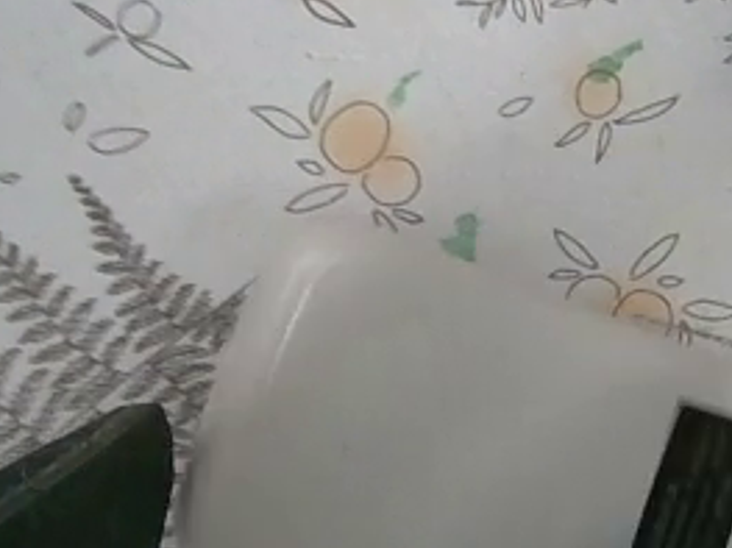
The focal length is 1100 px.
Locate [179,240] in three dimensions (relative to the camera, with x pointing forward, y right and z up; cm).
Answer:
(19.8, -3.2, 0.6)

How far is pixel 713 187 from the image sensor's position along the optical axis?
19.0 cm

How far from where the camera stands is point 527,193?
7.57 inches

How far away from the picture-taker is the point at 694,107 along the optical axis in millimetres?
188

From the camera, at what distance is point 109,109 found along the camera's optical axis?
7.70 inches

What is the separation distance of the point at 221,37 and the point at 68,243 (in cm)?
4.5

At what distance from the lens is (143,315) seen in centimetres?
20.1

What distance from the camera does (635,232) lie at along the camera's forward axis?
0.192 m

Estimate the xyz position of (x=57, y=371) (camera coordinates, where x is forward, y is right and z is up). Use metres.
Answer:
(0.203, -0.055, -0.018)

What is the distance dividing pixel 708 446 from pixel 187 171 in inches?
3.95

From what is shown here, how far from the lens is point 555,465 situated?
0.164m

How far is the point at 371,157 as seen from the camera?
0.193 m

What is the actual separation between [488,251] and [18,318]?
0.085m

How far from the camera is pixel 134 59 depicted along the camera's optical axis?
0.636 ft

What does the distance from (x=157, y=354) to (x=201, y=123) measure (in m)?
0.042

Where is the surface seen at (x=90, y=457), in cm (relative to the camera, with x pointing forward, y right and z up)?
(12.6, -3.0, -2.1)

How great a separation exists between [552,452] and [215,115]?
82 mm

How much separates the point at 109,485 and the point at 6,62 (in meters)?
0.095
